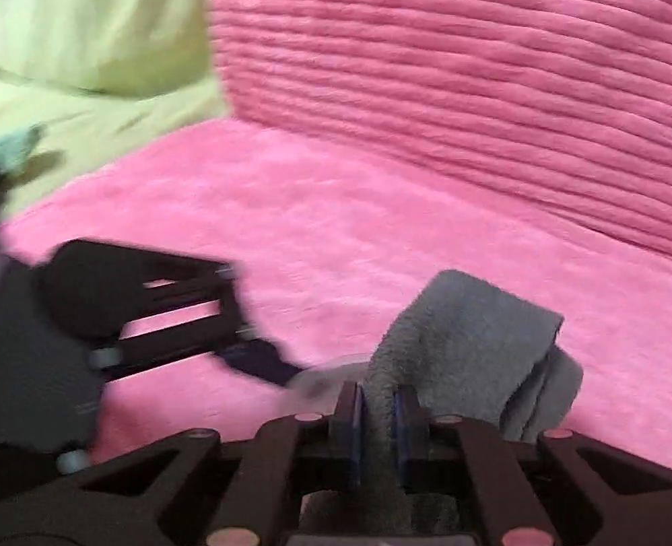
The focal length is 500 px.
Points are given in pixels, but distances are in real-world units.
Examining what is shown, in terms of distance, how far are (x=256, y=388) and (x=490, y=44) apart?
33.0 centimetres

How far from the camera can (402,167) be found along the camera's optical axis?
1.547 feet

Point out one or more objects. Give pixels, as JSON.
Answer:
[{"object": "container", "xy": [322, 377]}, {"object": "cloth", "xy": [477, 344]}]

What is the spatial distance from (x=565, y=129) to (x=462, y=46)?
0.115m

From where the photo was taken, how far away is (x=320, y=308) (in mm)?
323

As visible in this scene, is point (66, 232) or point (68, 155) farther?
point (68, 155)

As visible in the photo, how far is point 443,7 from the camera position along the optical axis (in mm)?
383

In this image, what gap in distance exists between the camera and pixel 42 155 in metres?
0.577

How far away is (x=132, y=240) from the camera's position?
37.3 centimetres

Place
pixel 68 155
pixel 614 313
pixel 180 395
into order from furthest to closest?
pixel 68 155, pixel 614 313, pixel 180 395

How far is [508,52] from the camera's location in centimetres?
37.5

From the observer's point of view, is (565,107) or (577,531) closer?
(577,531)

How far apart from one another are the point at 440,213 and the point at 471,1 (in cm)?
19.0

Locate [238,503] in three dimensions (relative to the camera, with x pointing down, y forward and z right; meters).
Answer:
(0.033, 0.066, -0.015)

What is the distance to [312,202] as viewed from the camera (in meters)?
0.426

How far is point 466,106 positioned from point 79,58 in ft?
2.187

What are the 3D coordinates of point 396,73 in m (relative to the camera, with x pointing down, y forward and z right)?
(-0.184, 0.433, 0.052)

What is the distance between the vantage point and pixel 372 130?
47.8cm
